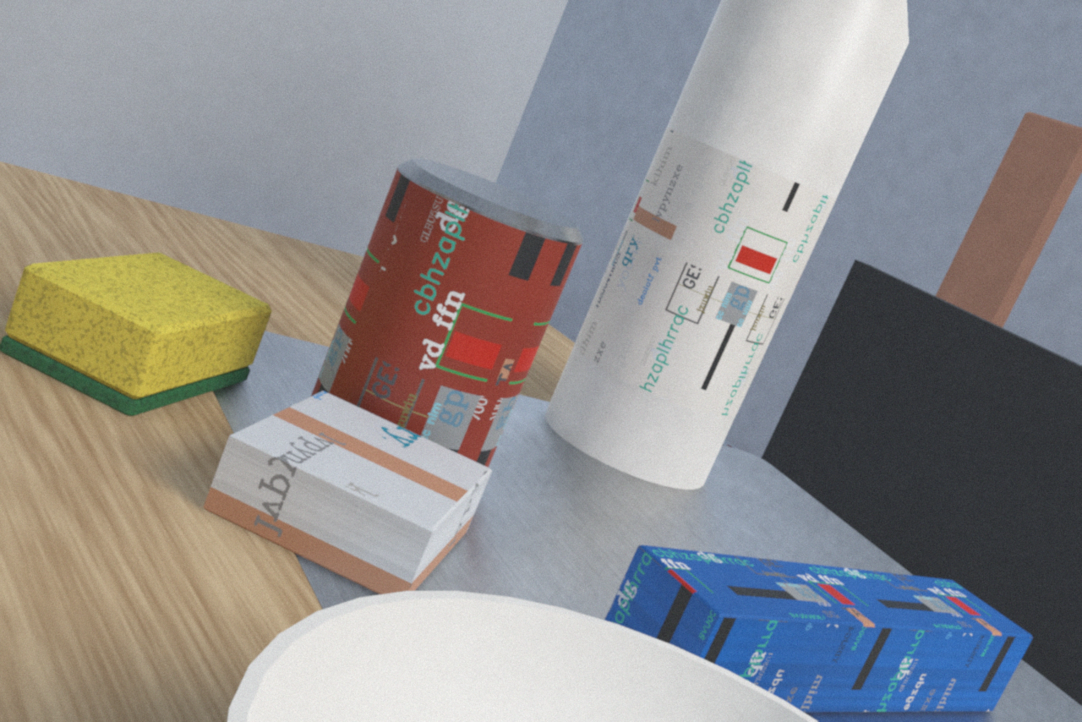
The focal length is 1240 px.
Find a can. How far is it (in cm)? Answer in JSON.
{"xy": [450, 306], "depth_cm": 43.2}
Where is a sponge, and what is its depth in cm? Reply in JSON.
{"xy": [133, 329], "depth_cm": 41.1}
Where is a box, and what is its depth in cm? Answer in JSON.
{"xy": [348, 492], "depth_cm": 36.3}
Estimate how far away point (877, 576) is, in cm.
46.3
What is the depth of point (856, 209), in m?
4.47
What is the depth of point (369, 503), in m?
0.36
